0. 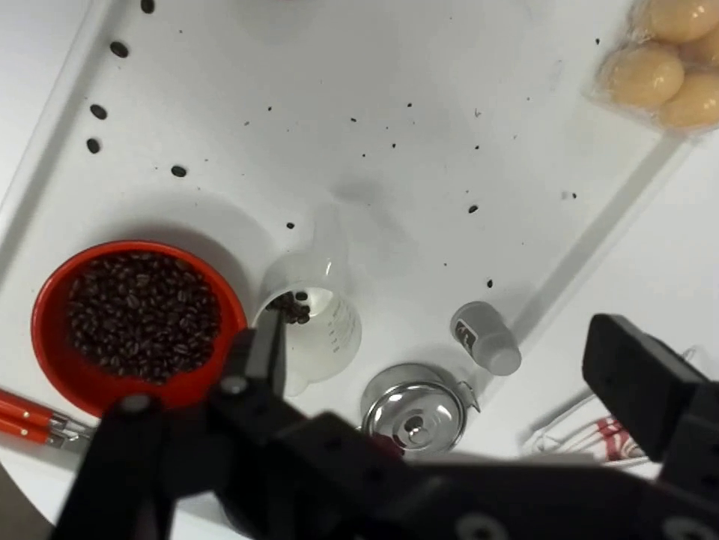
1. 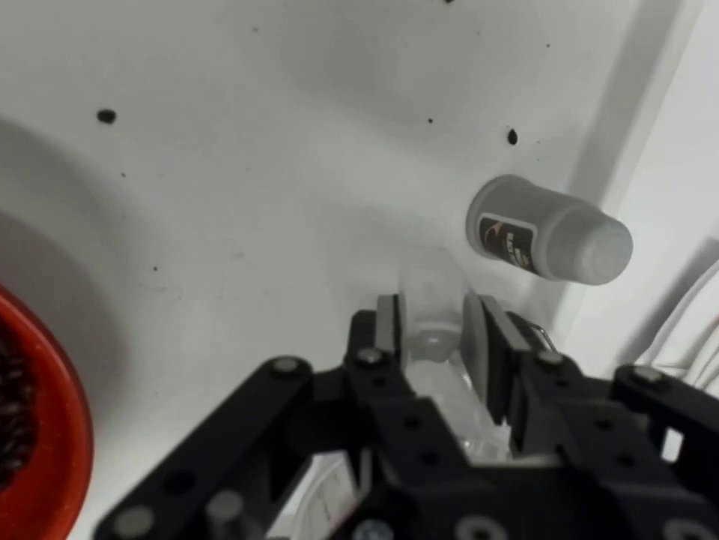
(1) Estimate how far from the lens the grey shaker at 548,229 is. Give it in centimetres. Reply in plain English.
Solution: The camera depth at the grey shaker at 548,229 is 22.9 cm.
